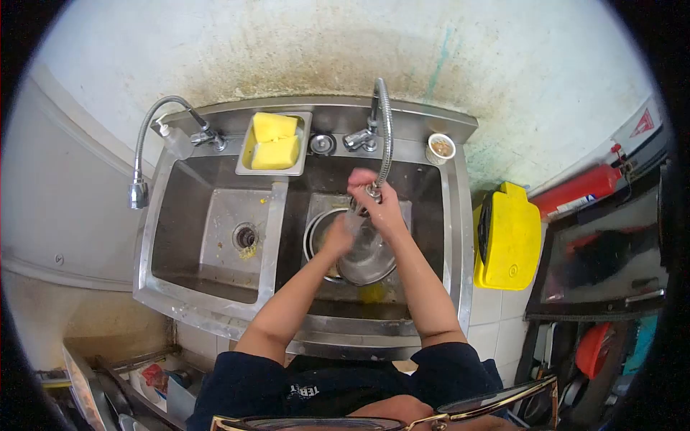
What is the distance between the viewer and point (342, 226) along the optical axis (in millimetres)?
478

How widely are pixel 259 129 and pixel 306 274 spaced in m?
0.380

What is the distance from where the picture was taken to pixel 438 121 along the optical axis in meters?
0.487

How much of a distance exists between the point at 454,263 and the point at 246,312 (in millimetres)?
521

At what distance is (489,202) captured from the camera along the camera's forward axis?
728 mm

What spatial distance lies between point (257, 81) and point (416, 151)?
0.463 metres

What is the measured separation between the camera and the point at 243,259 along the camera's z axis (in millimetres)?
798

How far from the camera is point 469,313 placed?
0.435m

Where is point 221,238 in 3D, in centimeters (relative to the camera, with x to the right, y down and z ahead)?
(-47.1, 8.5, 81.8)

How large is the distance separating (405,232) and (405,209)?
480 mm

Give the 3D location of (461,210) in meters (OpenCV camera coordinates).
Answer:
(0.316, -0.017, 0.499)

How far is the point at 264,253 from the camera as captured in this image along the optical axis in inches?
20.20

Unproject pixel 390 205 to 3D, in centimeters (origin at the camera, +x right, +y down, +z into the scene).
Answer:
(9.0, -2.0, 36.8)

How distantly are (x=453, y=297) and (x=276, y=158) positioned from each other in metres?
0.535

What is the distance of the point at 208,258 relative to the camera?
0.789 metres

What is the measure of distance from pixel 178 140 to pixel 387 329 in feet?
2.604

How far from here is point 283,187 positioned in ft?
1.804

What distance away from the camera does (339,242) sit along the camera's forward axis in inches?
17.77
